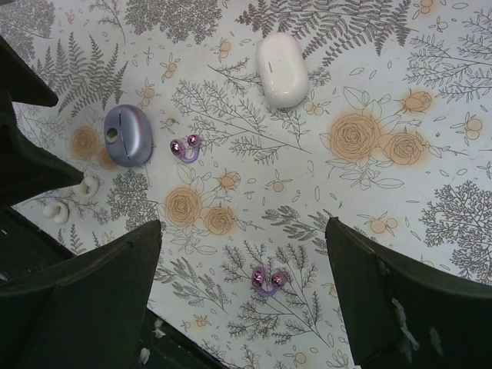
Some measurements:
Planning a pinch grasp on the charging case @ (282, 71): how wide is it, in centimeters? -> ~3.9 centimeters
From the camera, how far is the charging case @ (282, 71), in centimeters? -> ~25.4 centimeters
